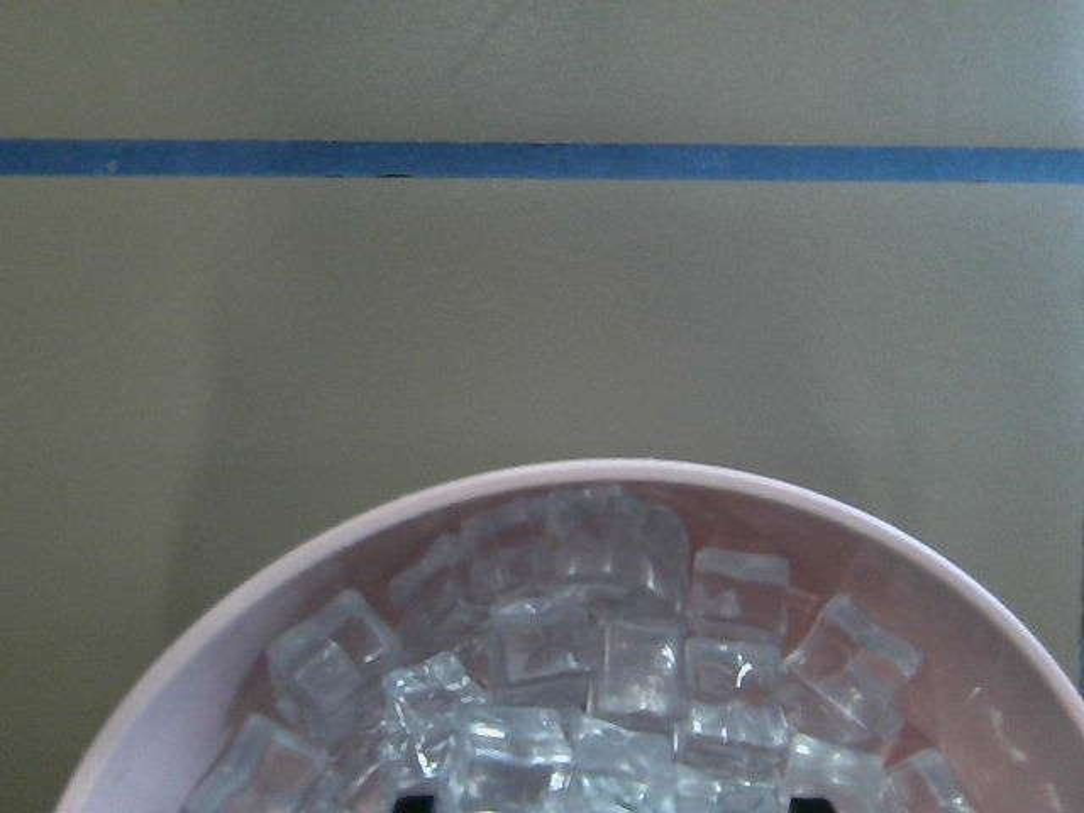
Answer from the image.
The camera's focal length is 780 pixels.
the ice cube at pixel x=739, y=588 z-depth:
18.3 cm
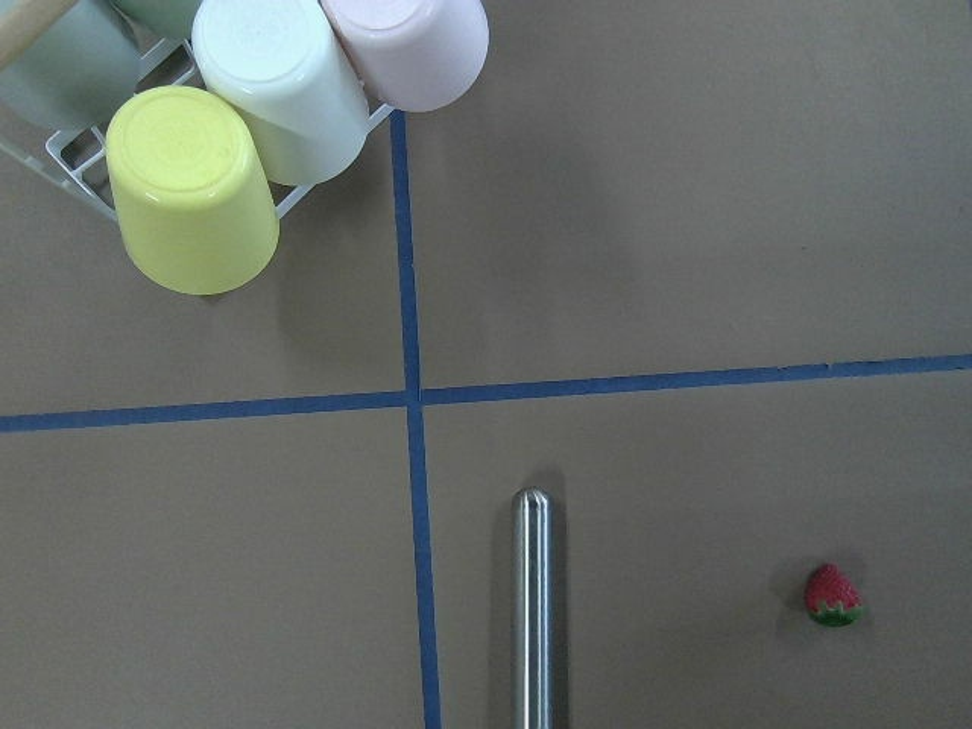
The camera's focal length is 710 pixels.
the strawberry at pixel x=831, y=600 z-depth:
41.3 cm
